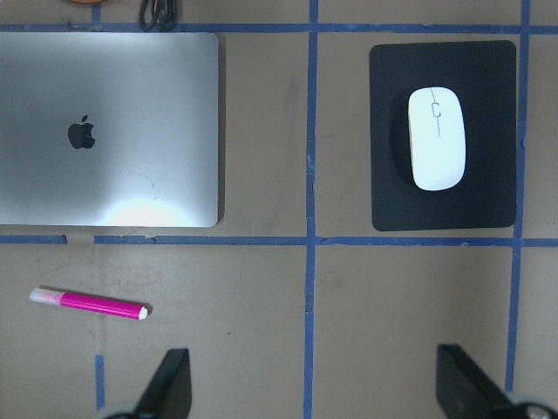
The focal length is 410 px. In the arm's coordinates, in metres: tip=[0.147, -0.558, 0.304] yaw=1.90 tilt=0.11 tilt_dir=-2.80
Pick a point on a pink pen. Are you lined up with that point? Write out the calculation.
Pink pen: at (80, 301)
Spot straight below the gripper: (293, 258)
Error right in the picture ≈ -0.246 m
Error up in the picture ≈ -0.042 m
Picture right, in the arm's axes = (cos(yaw), sin(yaw)) = (cos(1.90), sin(1.90)) = (-0.323, 0.946)
Picture up, in the arm's axes = (-sin(yaw), cos(yaw)) = (-0.946, -0.323)
Move = error right × picture right + error up × picture up = -0.246 × (-0.323, 0.946) + (-0.042) × (-0.946, -0.323) = (0.119, -0.219) m
New position = tip + move = (0.147, -0.558) + (0.119, -0.219) = (0.266, -0.777) m
Length of the move = √(0.119² + (-0.219)²) = 0.249 m
Lined up (within 0.02 m)? 0.249 ≥ 0.02, so no
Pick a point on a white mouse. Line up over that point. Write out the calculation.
White mouse: at (437, 130)
Spot straight below the gripper: (293, 258)
Error right in the picture ≈ 0.158 m
Error up in the picture ≈ 0.138 m
Picture right, in the arm's axes = (cos(yaw), sin(yaw)) = (cos(1.90), sin(1.90)) = (-0.323, 0.946)
Picture up, in the arm's axes = (-sin(yaw), cos(yaw)) = (-0.946, -0.323)
Move = error right × picture right + error up × picture up = 0.158 × (-0.323, 0.946) + 0.138 × (-0.946, -0.323) = (-0.182, 0.105) m
New position = tip + move = (0.147, -0.558) + (-0.182, 0.105) = (-0.035, -0.453) m
Length of the move = √((-0.182)² + 0.105²) = 0.210 m
Already lined up (within 0.02 m)? 0.210 ≥ 0.02, so no
